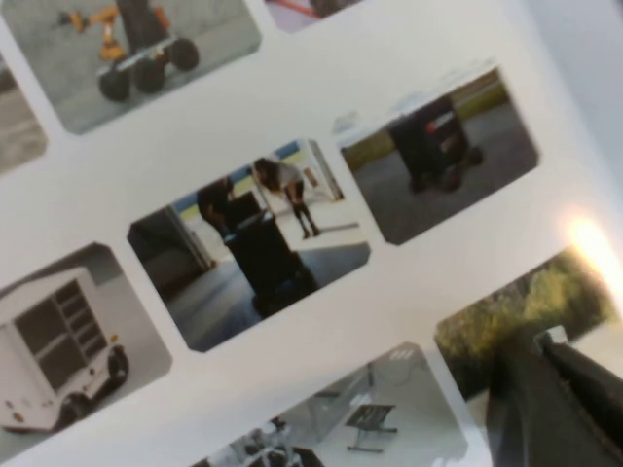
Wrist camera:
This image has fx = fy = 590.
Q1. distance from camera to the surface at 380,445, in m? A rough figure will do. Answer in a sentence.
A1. The surface at 380,445 lies at roughly 0.12 m from the camera.

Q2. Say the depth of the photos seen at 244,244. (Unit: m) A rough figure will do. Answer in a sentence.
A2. The camera is separated from the photos seen at 244,244 by 0.12 m.

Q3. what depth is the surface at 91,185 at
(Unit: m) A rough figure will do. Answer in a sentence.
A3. The distance between the lens and the surface at 91,185 is 0.11 m.

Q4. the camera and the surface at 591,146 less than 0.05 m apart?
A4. no

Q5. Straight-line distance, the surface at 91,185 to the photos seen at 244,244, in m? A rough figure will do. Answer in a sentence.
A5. A string stretched from the surface at 91,185 to the photos seen at 244,244 would measure 0.03 m.

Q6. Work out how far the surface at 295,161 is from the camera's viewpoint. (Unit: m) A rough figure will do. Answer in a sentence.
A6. Looking through the camera, the surface at 295,161 is about 0.12 m away.

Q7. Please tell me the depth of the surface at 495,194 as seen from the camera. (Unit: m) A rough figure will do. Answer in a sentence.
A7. The camera is separated from the surface at 495,194 by 0.12 m.

